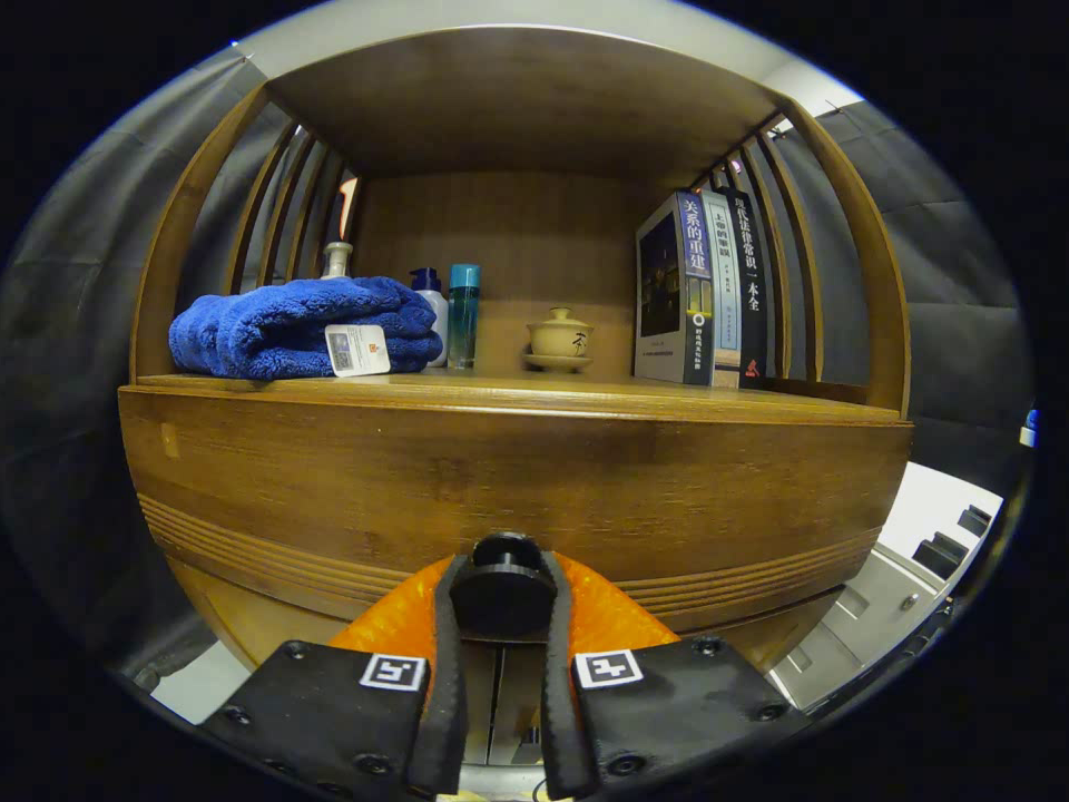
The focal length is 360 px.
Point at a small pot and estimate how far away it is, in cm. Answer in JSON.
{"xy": [557, 335], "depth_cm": 41.6}
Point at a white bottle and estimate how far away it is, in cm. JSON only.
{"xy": [429, 285], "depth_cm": 42.5}
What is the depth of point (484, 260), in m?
0.491
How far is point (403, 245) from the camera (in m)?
0.492
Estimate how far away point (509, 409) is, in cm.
14.3
